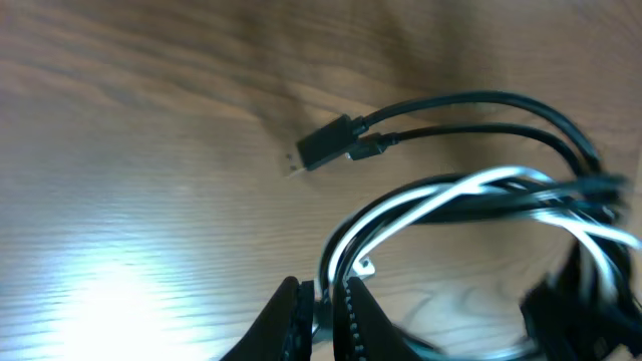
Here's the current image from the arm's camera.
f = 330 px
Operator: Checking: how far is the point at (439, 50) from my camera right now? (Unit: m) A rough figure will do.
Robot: 0.33 m
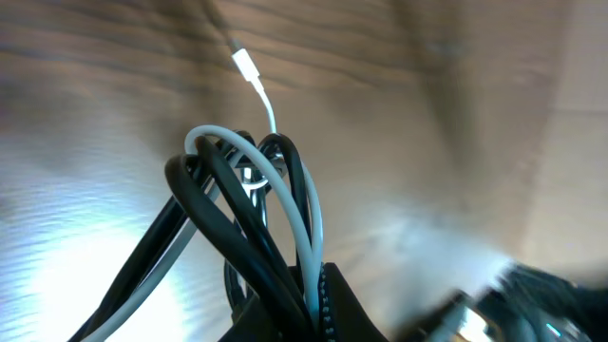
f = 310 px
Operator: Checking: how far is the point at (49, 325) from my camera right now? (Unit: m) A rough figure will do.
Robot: 0.19 m
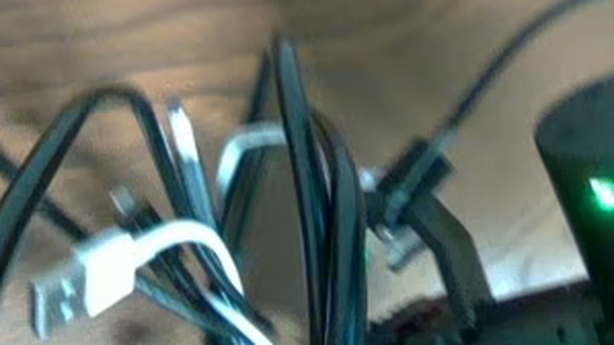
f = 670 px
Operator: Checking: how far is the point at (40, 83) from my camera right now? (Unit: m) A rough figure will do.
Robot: 0.27 m
